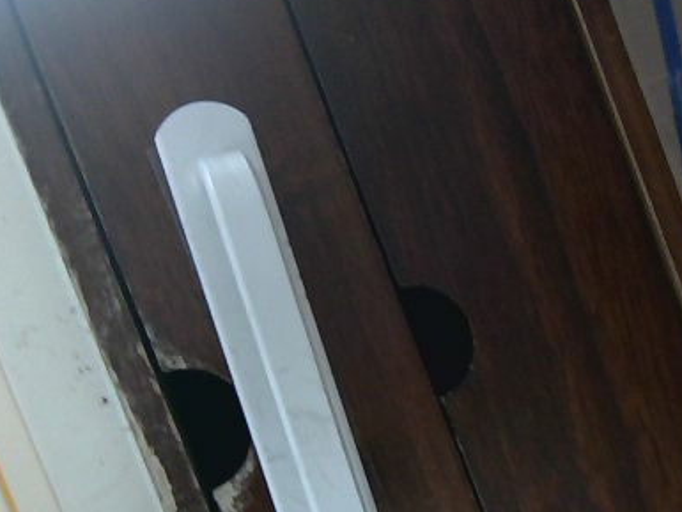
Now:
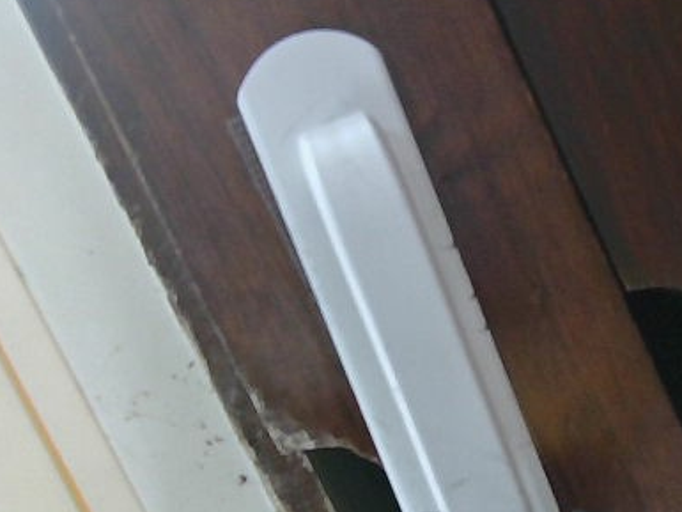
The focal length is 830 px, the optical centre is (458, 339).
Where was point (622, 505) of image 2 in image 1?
[387, 437]
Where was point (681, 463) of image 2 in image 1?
[430, 410]
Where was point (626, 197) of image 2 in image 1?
[402, 223]
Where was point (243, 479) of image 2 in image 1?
[104, 400]
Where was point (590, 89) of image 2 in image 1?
[382, 149]
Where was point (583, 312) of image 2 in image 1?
[368, 298]
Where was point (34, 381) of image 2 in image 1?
out of view
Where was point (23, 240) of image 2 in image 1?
out of view
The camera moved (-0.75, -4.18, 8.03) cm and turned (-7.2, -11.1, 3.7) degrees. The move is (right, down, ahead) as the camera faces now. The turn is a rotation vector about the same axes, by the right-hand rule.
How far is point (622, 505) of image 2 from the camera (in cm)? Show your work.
In image 1: (387, 437)
Lens distortion: small
Corrected for the turn = (387, 437) rotated by (7.2, 11.1, -3.7) degrees = (551, 331)
Parallax in y = 331 - 505 = -174 px
Pixels from centre = 331 - 339 = -8 px
Depth = (focal length * move down - pixels from centre * move ahead) / parallax = (830 * (-4.18) - (-8) * 8.03) / (-174) = (-3469.4 - (-64.24)) / (-174) = -3405.16 / (-174) = 19.6 cm
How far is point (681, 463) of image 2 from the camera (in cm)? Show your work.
In image 1: (430, 410)
Lens distortion: small
Corrected for the turn = (430, 410) rotated by (7.2, 11.1, -3.7) degrees = (593, 302)
Parallax in y = 302 - 463 = -161 px
Pixels from centre = 302 - 339 = -37 px
Depth = (focal length * move down - pixels from centre * move ahead) / parallax = (830 * (-4.18) - (-37) * 8.03) / (-161) = (-3469.4 - (-297.11)) / (-161) = -3172.29 / (-161) = 19.7 cm
